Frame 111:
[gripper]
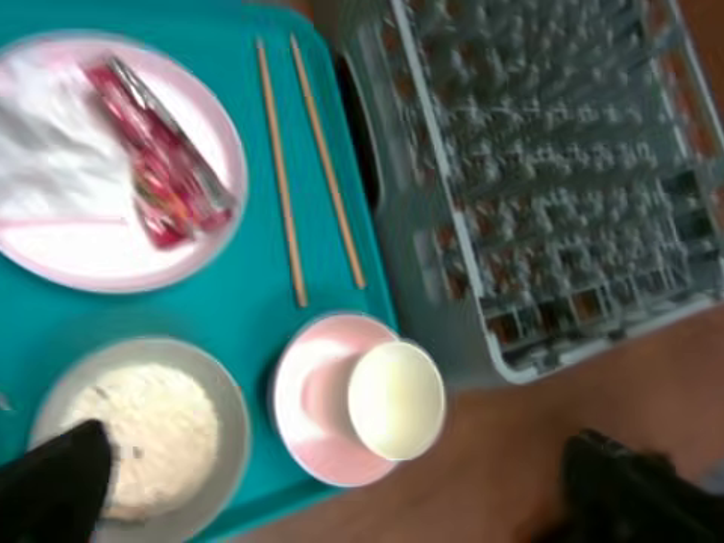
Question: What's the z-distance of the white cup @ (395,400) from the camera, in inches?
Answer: 13

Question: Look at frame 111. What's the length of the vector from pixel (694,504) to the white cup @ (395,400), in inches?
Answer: 11

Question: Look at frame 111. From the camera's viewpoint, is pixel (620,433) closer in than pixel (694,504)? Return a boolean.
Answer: False

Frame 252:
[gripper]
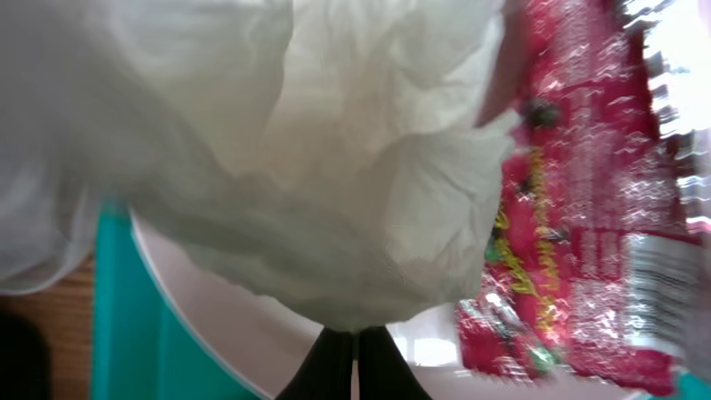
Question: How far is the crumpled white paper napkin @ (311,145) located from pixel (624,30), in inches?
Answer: 3

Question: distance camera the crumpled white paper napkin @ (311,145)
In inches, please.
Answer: 5

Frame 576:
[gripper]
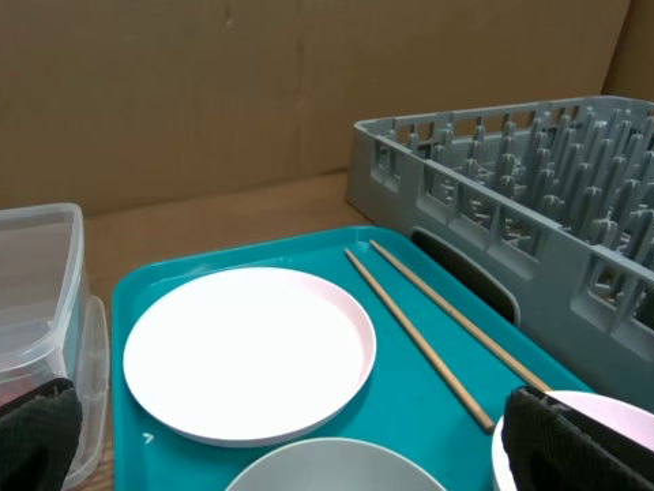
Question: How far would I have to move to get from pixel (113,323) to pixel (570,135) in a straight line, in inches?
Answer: 22

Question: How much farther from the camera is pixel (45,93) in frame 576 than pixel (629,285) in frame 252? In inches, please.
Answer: 15

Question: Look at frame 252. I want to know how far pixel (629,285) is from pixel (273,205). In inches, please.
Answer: 4

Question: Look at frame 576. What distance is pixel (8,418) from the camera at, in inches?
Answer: 3

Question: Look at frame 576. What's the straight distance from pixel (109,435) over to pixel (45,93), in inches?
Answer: 16

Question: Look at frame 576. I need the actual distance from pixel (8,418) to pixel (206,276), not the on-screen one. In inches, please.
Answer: 13

